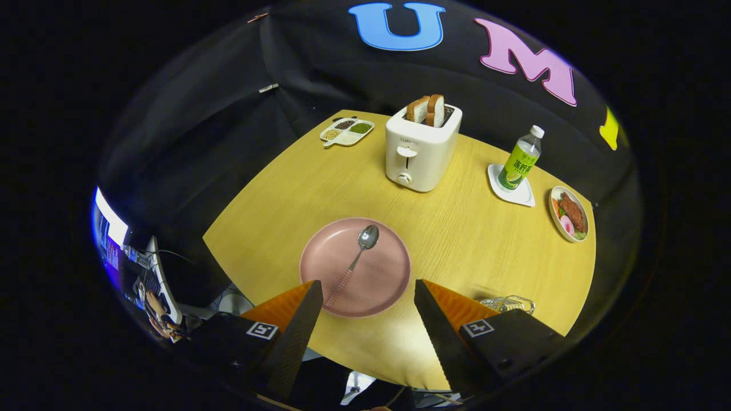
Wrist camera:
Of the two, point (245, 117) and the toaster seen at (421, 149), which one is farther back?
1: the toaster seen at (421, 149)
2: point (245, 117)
2
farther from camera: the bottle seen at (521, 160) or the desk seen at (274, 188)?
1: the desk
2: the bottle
1
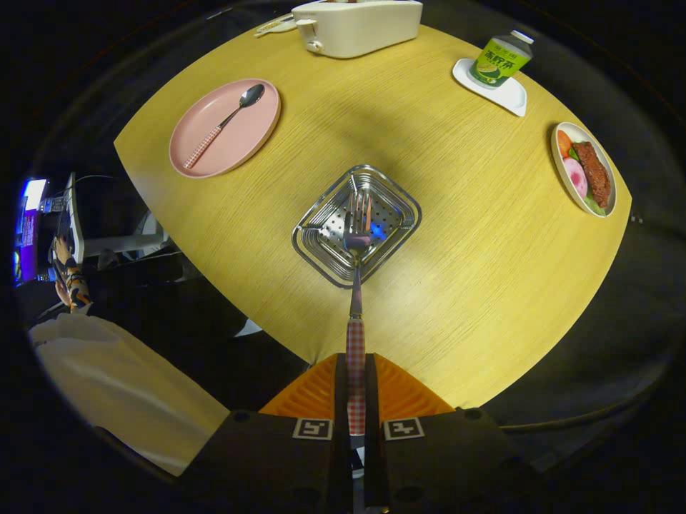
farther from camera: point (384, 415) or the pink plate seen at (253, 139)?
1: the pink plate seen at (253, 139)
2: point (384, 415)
1
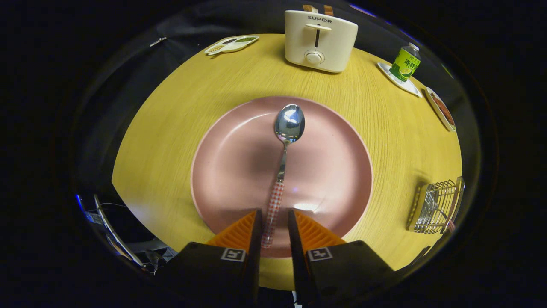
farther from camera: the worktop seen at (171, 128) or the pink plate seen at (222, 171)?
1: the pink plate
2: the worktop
2
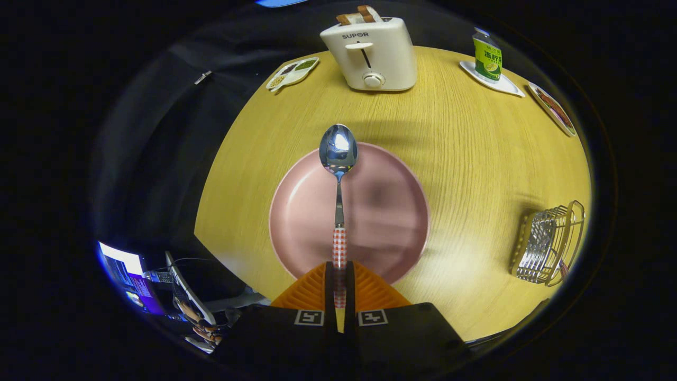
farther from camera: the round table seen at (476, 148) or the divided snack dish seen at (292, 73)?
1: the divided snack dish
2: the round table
1
